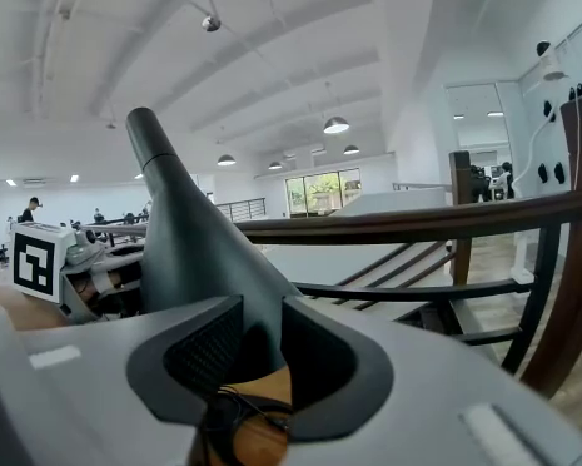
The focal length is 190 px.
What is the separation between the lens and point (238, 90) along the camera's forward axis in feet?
12.00

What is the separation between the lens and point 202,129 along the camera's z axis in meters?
4.80

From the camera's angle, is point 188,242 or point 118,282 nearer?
point 188,242

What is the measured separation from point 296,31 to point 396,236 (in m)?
3.75

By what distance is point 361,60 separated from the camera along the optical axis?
303.4 cm

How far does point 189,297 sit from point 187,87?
4903 millimetres

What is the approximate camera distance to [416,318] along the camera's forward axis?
1.99 metres

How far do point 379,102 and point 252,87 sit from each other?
3648 mm

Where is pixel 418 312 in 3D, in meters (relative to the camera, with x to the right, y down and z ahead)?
(1.459, 0.926, 1.969)

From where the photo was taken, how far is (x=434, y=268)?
1836 millimetres

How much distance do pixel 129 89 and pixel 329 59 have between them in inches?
171.47

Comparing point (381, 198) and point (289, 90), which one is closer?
point (381, 198)

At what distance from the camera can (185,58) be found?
2235 millimetres

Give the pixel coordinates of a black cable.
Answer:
(243, 409)

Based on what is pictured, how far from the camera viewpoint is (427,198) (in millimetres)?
1541

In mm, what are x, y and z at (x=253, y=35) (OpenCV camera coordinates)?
(-512, -3295, 2133)

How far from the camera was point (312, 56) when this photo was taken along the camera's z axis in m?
2.89

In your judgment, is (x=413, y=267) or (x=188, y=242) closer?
(x=188, y=242)
